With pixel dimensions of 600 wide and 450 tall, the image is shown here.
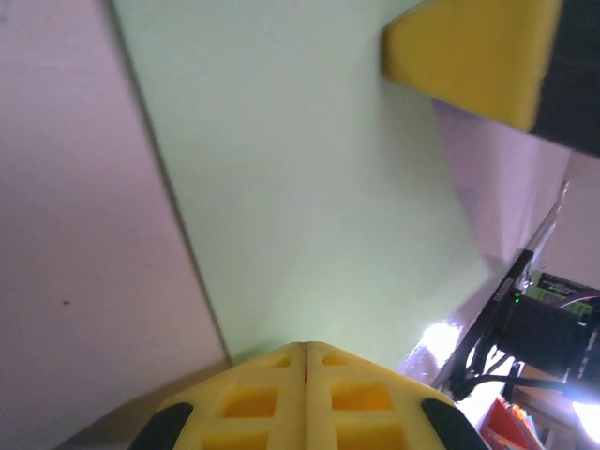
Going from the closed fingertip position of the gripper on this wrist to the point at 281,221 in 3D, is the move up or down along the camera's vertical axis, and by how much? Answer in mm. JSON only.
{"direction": "up", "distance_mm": 36}

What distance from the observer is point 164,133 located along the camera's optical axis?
6.2 centimetres

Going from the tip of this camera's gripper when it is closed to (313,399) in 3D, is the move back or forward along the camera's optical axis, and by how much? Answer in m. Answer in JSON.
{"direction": "back", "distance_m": 0.029}

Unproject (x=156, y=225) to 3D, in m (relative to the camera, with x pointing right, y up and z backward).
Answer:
(-0.026, 0.000, -0.066)

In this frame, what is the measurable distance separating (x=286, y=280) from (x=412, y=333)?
12.6 cm

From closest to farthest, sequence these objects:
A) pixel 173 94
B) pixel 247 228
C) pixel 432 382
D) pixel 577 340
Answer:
pixel 173 94 → pixel 247 228 → pixel 432 382 → pixel 577 340

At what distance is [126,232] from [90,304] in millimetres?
13

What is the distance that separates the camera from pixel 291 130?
8.4 cm

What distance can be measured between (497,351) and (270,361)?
13.95 inches

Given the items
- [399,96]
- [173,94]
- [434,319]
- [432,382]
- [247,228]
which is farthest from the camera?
[432,382]

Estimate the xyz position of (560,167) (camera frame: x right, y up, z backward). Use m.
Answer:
(0.311, 0.068, -0.437)

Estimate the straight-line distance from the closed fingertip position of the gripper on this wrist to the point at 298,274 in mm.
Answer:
23

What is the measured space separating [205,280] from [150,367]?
0.020 m

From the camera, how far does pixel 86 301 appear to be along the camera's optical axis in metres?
0.060

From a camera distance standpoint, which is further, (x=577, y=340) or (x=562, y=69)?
(x=577, y=340)

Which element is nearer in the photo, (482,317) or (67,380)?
(67,380)

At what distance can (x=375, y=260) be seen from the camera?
0.136 meters

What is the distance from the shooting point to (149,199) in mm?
63

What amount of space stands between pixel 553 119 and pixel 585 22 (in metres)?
0.019

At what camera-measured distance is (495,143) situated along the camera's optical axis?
0.209 meters

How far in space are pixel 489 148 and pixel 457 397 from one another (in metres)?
0.217

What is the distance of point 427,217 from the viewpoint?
0.533 feet

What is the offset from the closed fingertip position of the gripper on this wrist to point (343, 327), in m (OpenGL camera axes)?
(0.014, -0.002, -0.040)

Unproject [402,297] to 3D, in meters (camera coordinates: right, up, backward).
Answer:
(0.047, -0.034, -0.169)

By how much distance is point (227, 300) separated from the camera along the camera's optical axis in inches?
3.34

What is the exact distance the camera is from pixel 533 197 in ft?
1.177

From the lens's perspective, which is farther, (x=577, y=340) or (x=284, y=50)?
(x=577, y=340)
